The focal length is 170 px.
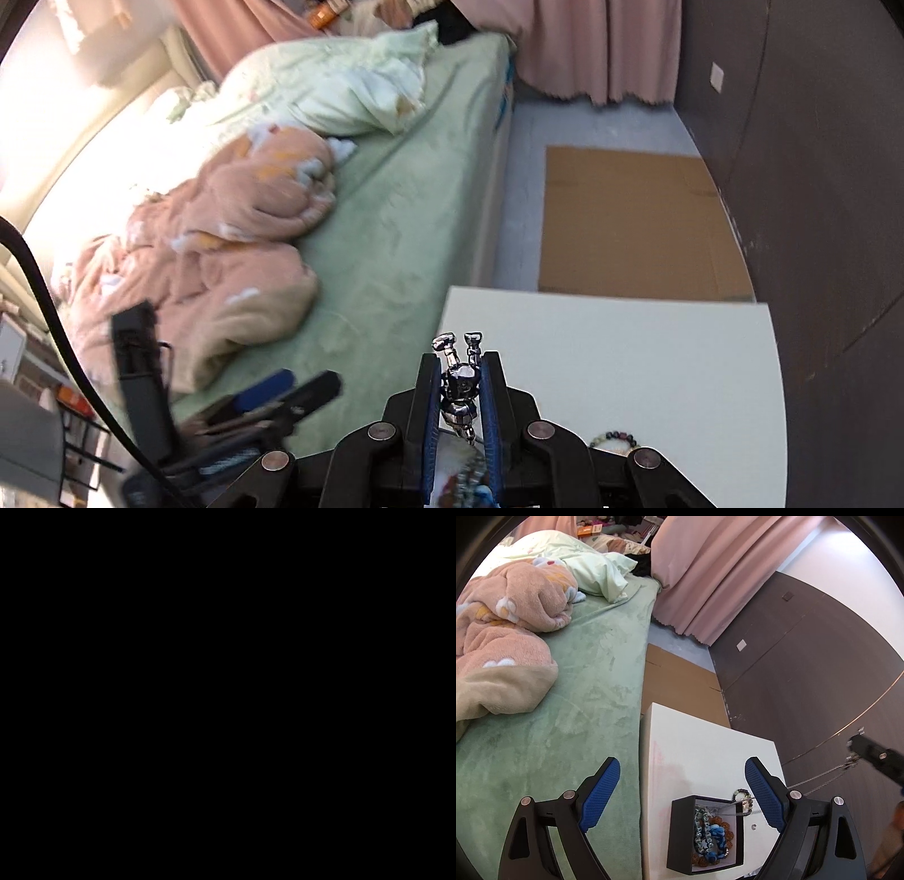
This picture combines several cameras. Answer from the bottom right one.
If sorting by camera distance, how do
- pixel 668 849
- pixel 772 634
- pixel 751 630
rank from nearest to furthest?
pixel 668 849, pixel 772 634, pixel 751 630

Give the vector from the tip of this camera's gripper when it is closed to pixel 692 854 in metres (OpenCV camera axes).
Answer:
(0.013, 0.139, 0.024)

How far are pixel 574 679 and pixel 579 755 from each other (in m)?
0.141

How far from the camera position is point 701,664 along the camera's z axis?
151.6cm

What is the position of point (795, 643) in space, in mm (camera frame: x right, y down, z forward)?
(728, -434, 861)

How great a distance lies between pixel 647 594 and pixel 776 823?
0.947 m

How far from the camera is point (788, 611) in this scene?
0.926 m

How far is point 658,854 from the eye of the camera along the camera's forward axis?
181 millimetres

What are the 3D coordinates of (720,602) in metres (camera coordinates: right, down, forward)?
(0.356, -0.971, 1.311)

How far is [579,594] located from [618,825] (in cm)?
62.0

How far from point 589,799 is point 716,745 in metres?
0.333

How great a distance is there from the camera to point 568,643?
30.0cm

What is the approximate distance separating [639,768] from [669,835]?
0.123m

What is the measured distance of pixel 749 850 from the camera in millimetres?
248

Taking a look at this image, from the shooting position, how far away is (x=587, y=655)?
31.5 centimetres

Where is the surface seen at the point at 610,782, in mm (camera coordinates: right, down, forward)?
(-43, 44, 93)

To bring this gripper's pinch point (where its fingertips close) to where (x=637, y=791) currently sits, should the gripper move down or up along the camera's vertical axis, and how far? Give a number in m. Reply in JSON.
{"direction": "down", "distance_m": 0.086}

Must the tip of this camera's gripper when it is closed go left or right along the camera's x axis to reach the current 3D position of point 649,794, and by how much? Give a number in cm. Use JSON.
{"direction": "left", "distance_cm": 4.7}

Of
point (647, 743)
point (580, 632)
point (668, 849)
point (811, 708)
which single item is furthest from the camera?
point (811, 708)

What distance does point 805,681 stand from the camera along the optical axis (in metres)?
0.769

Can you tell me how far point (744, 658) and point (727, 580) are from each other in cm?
70.5

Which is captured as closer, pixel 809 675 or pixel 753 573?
pixel 809 675

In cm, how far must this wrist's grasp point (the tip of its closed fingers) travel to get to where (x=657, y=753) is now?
16.3

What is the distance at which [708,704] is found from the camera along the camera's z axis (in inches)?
48.31

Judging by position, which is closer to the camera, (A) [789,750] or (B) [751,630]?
(A) [789,750]

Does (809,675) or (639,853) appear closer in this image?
(639,853)

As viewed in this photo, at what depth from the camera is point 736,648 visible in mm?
1375
